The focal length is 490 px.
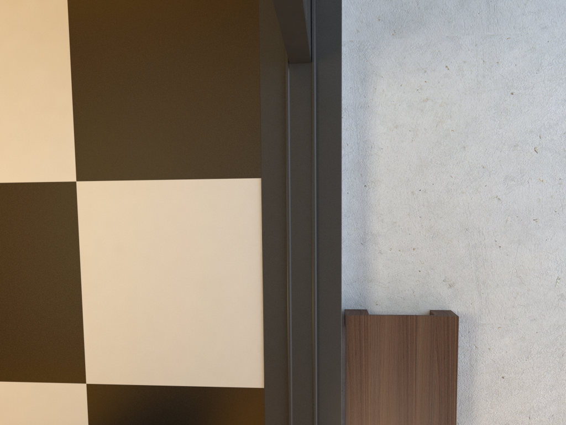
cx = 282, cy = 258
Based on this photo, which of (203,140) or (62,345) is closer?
(203,140)

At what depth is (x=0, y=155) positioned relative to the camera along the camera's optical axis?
61.8 inches

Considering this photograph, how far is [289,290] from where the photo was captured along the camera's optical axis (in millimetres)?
1501

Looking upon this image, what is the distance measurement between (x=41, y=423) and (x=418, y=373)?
126 centimetres

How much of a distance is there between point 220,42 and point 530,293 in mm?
1256

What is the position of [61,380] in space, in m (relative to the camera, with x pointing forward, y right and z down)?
(1.62, -0.74, 0.40)

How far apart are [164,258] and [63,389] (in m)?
0.57

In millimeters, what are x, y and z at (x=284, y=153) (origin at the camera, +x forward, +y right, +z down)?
(1479, 4, -320)

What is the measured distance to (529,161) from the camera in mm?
1546

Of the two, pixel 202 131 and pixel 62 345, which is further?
pixel 62 345

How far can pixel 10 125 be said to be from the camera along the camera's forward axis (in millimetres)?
1558

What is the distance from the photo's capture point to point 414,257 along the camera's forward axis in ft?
5.27

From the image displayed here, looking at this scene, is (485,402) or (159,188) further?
(485,402)

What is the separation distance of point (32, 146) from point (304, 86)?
0.89 meters

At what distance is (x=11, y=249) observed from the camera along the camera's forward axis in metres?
1.60

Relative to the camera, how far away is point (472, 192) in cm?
157

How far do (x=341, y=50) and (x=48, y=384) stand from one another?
1417 millimetres

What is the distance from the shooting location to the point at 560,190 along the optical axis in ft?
5.07

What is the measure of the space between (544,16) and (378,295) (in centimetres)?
100

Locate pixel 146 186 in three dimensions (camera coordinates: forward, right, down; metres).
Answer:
(1.53, -0.43, -0.23)

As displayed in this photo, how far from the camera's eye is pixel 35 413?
1.64 m
